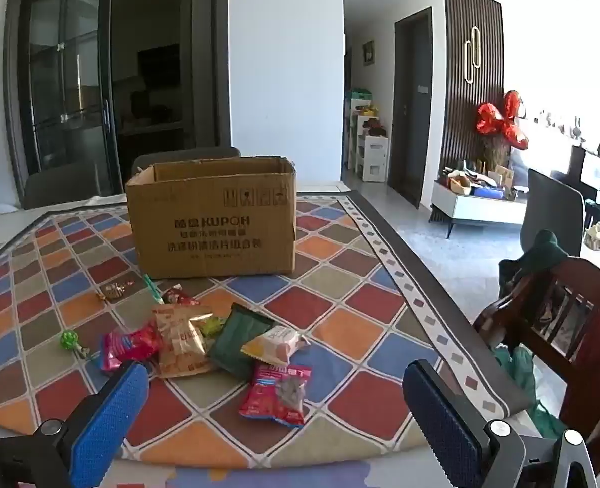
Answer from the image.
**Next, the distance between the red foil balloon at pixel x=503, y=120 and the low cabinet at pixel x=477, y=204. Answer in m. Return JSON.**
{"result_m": 0.868}

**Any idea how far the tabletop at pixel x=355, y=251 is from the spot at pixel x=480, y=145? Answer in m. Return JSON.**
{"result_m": 2.649}

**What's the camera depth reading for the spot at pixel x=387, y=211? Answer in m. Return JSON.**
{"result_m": 2.917}

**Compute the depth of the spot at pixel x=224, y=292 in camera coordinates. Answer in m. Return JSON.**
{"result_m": 0.413}

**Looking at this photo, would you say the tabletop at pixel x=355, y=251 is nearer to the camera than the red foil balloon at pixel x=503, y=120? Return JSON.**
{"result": true}

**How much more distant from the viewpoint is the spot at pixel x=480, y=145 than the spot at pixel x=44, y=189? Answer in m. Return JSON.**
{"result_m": 1.545}

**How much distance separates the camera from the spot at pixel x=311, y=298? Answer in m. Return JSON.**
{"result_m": 0.409}

